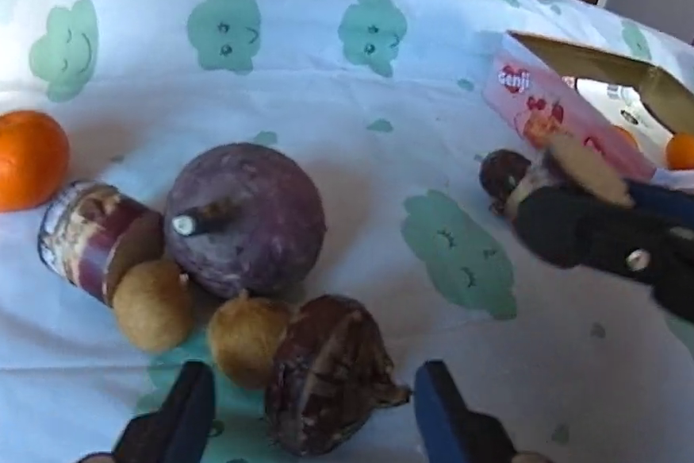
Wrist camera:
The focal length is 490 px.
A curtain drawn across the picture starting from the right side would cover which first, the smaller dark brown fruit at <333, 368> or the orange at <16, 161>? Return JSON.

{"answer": "the smaller dark brown fruit"}

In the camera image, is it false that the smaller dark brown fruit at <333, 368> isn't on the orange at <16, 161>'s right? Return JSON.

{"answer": "yes"}

